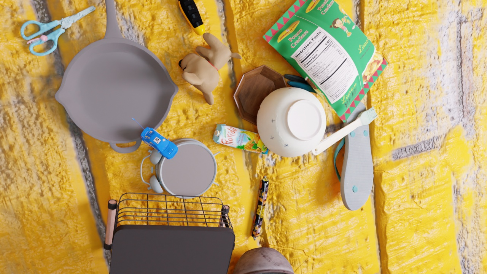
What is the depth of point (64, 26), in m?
0.608
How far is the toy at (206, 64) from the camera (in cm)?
67.9
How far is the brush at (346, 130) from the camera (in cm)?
82.2
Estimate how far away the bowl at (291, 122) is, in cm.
73.2
